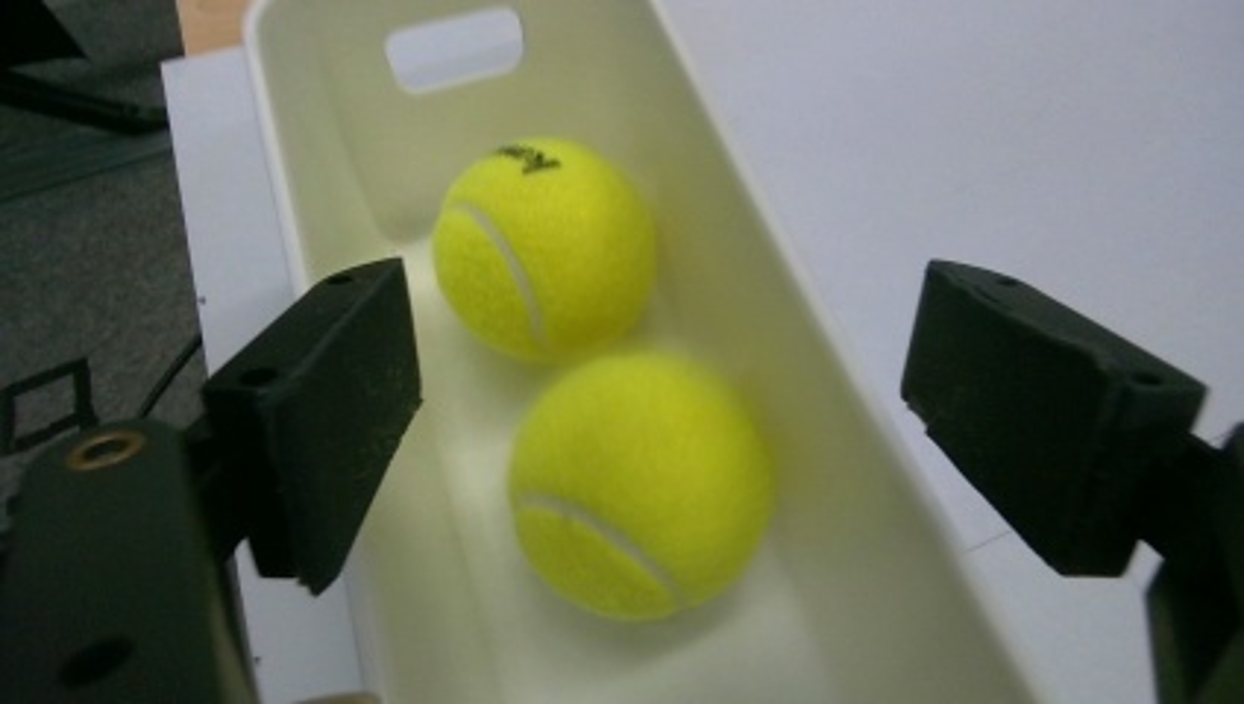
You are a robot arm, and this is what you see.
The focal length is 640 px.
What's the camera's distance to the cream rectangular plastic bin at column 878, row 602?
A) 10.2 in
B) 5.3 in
B) 5.3 in
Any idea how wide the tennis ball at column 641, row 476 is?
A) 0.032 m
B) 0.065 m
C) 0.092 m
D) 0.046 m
B) 0.065 m
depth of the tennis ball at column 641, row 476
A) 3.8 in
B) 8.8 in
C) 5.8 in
C) 5.8 in
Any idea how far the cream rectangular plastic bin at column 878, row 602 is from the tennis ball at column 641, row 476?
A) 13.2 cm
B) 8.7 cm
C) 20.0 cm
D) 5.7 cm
D) 5.7 cm
